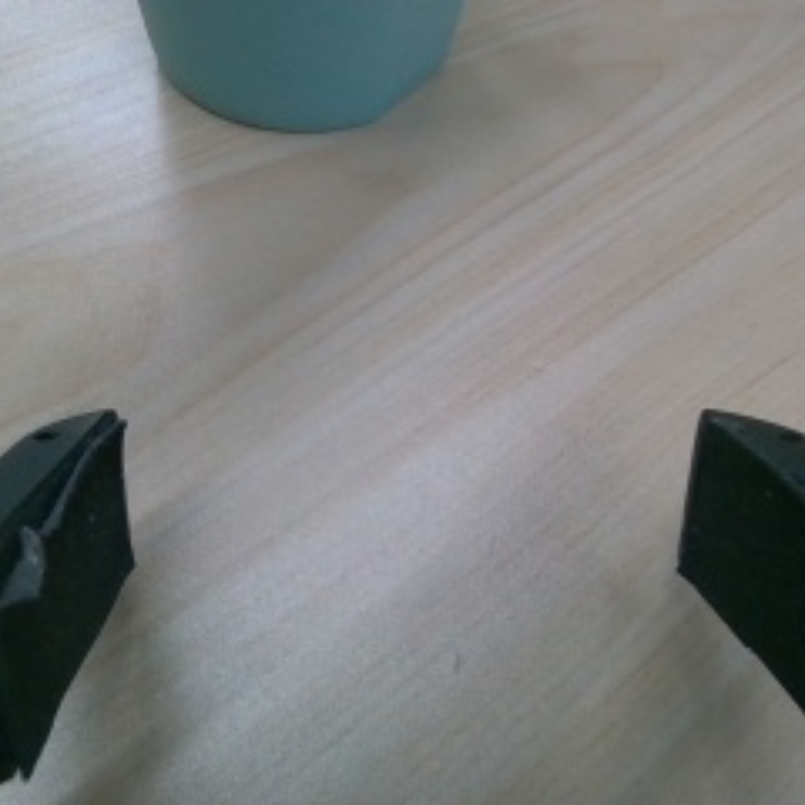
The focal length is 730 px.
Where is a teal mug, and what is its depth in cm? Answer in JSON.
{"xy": [293, 65], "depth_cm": 14.7}
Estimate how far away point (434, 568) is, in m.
0.114
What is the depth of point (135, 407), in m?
0.126
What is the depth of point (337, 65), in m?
0.150
